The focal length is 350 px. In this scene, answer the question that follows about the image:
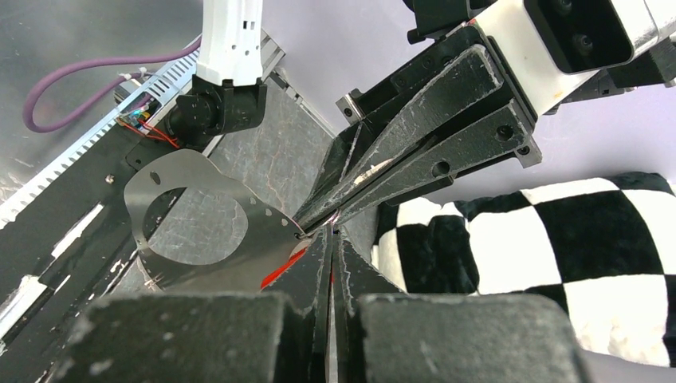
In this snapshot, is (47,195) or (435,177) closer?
(435,177)

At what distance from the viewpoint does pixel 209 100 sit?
1.294 ft

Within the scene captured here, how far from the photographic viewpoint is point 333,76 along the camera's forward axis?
2.398 ft

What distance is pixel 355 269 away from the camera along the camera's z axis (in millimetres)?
95

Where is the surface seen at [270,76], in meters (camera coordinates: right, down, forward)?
(-0.132, -0.235, 0.693)

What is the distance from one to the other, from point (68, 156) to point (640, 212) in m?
0.846

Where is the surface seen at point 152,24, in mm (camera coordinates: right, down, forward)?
(-280, -256, 521)

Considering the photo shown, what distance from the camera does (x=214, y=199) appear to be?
50.4cm

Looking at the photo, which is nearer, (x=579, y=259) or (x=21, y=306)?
(x=21, y=306)

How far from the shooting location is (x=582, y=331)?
1.871 ft

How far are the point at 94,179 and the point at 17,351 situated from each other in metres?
0.182

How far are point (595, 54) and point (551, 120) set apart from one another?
2.057ft

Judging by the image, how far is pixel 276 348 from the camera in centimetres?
3.2

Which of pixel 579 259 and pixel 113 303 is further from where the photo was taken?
pixel 579 259

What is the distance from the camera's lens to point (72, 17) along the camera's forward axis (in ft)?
1.447

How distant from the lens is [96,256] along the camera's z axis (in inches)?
14.94

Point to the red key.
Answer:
(280,270)

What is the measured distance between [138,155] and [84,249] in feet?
0.422
